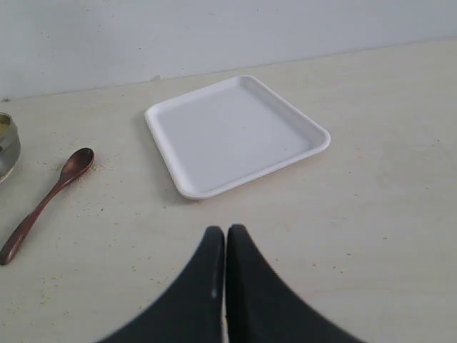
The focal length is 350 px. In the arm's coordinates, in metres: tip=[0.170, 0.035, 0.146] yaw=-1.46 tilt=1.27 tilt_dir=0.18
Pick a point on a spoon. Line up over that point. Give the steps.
Spoon: pixel (44, 204)
Going straight down, the gripper lands: below the image
Gap right in the image: about -0.249 m
Gap up in the image: about 0.220 m
Image right, in the arm's axes = (cos(yaw), sin(yaw)) = (cos(-1.46), sin(-1.46)) = (0.111, -0.994)
Image up, in the arm's axes = (-sin(yaw), cos(yaw)) = (0.994, 0.111)
Move = gap right * image right + gap up * image up = -0.249 * (0.111, -0.994) + 0.220 * (0.994, 0.111) = (0.191, 0.272) m
New position = tip + move = (0.170, 0.035) + (0.191, 0.272) = (0.361, 0.307) m
Distance to move = sqrt(0.191^2 + 0.272^2) = 0.332 m
Lined up before moving (within 0.02 m)? 0.332 >= 0.02, so no
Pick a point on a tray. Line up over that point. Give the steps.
Tray: pixel (235, 133)
Going straight down, the gripper lands: below the image
Gap right in the image: about -0.021 m
Gap up in the image: about 0.328 m
Image right, in the arm's axes = (cos(yaw), sin(yaw)) = (cos(-1.46), sin(-1.46)) = (0.111, -0.994)
Image up, in the arm's axes = (-sin(yaw), cos(yaw)) = (0.994, 0.111)
Move = gap right * image right + gap up * image up = -0.021 * (0.111, -0.994) + 0.328 * (0.994, 0.111) = (0.324, 0.057) m
New position = tip + move = (0.170, 0.035) + (0.324, 0.057) = (0.494, 0.092) m
Distance to move = sqrt(0.324^2 + 0.057^2) = 0.329 m
Lined up before moving (within 0.02 m)? 0.329 >= 0.02, so no
